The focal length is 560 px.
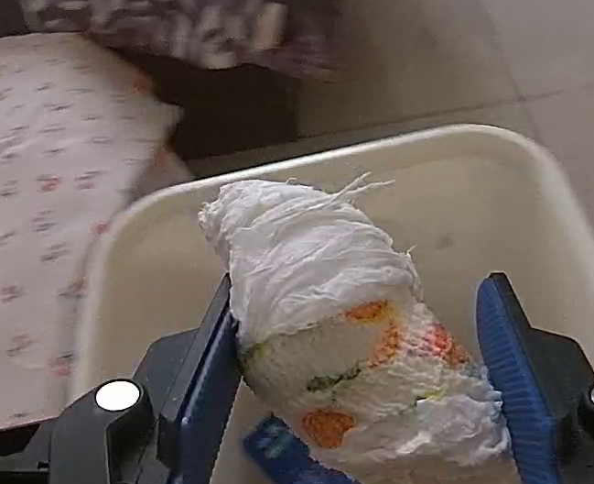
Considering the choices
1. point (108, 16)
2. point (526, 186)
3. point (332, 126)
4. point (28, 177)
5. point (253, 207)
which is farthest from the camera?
point (332, 126)

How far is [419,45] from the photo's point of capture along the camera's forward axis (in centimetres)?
73.9

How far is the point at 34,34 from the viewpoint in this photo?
1.564 ft

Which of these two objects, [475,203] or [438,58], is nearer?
[475,203]

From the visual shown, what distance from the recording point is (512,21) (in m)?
0.726

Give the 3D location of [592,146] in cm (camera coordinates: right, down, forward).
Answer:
(32.7, -9.9, 55.9)

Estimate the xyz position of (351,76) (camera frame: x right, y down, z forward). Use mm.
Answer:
(72, -222, 735)

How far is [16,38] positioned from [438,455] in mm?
533

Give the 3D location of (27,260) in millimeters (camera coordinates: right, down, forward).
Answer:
(-146, 15, 282)

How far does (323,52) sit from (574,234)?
34.6cm

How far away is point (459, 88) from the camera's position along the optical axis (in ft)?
2.193

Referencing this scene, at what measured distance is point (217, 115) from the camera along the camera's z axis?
2.164ft

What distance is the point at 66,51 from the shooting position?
44.6 cm

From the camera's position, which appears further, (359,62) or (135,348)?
(359,62)

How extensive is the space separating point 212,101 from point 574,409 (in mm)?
617

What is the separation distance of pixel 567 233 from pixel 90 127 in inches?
11.64

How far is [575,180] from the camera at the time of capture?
1.775 ft

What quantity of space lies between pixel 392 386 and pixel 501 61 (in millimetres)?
685

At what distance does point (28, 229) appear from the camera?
29.6 centimetres

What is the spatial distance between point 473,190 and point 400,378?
202 mm

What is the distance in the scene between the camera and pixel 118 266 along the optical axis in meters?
0.274

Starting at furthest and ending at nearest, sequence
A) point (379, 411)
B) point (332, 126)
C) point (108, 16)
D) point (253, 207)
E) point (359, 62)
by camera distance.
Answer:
1. point (359, 62)
2. point (332, 126)
3. point (108, 16)
4. point (253, 207)
5. point (379, 411)

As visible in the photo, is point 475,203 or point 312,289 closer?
point 312,289
